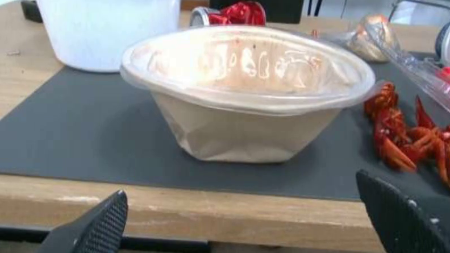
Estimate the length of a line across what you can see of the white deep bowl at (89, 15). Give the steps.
Real span ≈ 18.8 cm
Edge pixels: (40, 15), (179, 15)
Span in the image = 179 - 40 = 139 px
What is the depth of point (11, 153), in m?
0.250
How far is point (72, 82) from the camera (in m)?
0.364
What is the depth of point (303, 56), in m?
0.281
